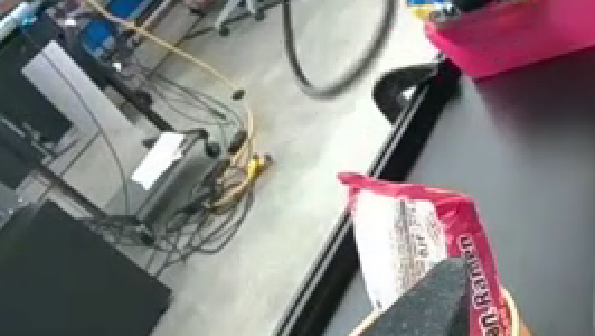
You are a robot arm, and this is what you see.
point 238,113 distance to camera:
147.0in
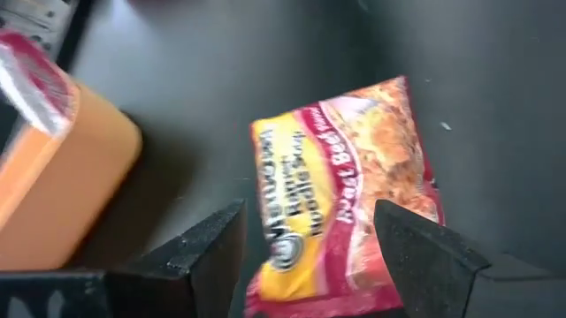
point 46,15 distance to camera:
108.0in
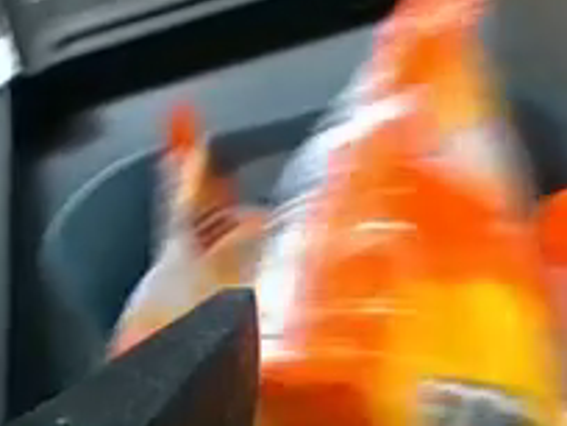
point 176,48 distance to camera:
15.1in
